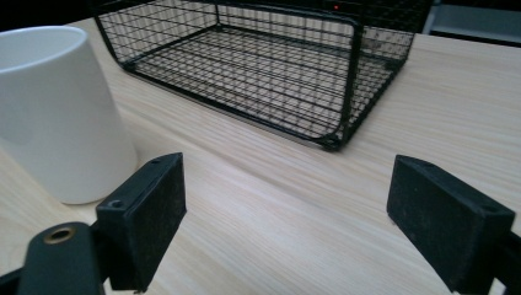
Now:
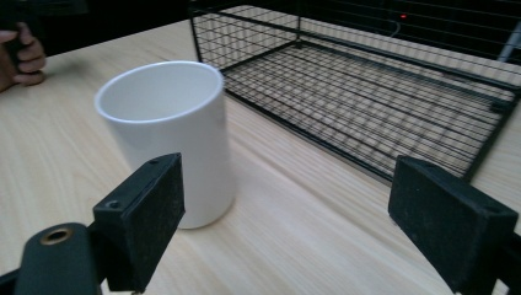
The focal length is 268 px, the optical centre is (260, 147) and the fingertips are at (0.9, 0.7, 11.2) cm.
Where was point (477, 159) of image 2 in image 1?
[367, 107]
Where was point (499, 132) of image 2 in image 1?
[389, 84]
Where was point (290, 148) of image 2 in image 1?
[200, 118]
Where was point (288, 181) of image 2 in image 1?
[194, 148]
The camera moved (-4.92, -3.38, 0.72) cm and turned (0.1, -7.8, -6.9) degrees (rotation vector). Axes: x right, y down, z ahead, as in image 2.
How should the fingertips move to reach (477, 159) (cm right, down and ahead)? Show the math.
Same point in image 1: (367, 107)
Lens distortion: small
With the camera's turn undone = (367, 107) rotated by (-0.1, 7.8, 6.9) degrees = (416, 121)
Shift in x = 416 - 477 = -61 px
Pixels from centre = 416 - 260 = 156 px
Depth = (focal length * move right - pixels from centre * move ahead) / shift = (268 * (-4.92) - 156 * 0.72) / (-61) = (-1318.56 - 112.32) / (-61) = -1430.88 / (-61) = 23.5 cm
Right of the camera ~ 19.3 cm
Down from the camera ~ 1.0 cm
From the fingertips = (right, down, depth) - fingertips = (19.3, 1.0, 23.5) - (0.9, 0.7, 11.2) = (18.4, 0.3, 12.3) cm
Is that point where the fingertips would close? no
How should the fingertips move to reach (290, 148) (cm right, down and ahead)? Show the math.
Same point in image 1: (200, 118)
Lens distortion: small
With the camera's turn undone = (200, 118) rotated by (-0.1, 7.8, 6.9) degrees = (241, 114)
Shift in x = 241 - 290 = -49 px
Pixels from centre = 241 - 260 = -19 px
Depth = (focal length * move right - pixels from centre * move ahead) / shift = (268 * (-4.92) - (-19) * 0.72) / (-49) = (-1318.56 - (-13.68)) / (-49) = -1304.88 / (-49) = 26.6 cm
Right of the camera = (x - centre x) * depth / focal length = (290 - 260) * 26.6 / 268 = 3.0 cm
Down from the camera = (y - centre y) * depth / focal length = (148 - 147) * 26.6 / 268 = 0.1 cm
From the fingertips = (right, down, depth) - fingertips = (3.0, 0.1, 26.6) - (0.9, 0.7, 11.2) = (2.1, -0.6, 15.4) cm
Is that point where the fingertips would close? no
